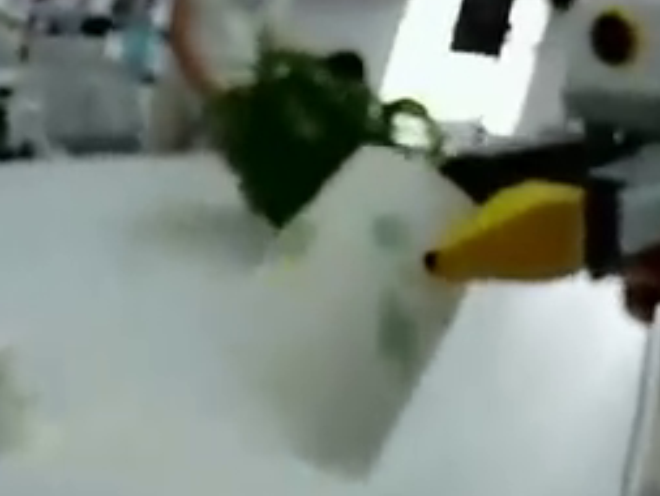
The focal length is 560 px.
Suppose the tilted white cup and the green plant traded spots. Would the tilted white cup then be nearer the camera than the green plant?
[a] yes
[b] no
b
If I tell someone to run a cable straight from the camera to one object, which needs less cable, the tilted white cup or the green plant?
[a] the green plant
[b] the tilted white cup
b
